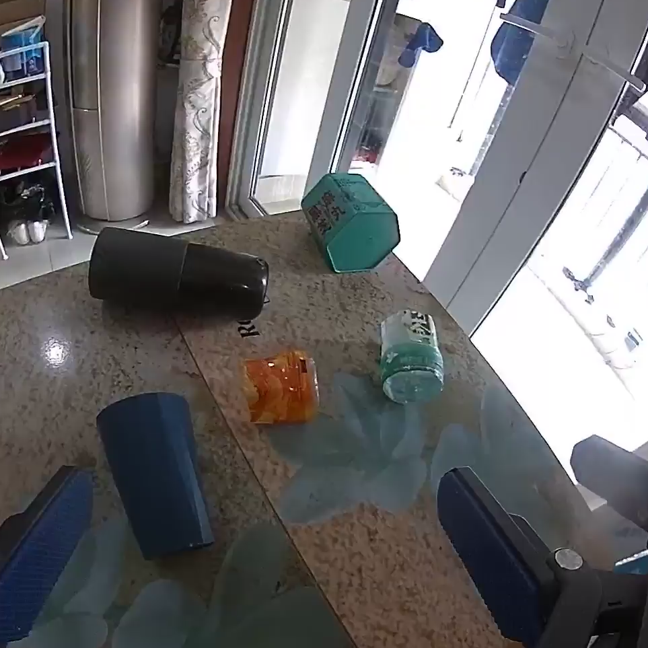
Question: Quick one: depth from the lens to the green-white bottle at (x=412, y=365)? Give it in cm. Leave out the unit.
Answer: 37.6

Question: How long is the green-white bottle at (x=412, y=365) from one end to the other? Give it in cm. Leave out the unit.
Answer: 9.6

